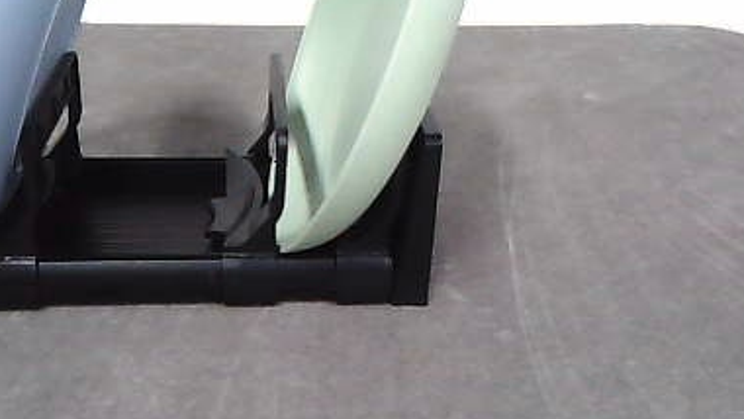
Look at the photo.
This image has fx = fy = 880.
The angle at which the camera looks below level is 27 degrees.
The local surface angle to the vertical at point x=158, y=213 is 90 degrees.
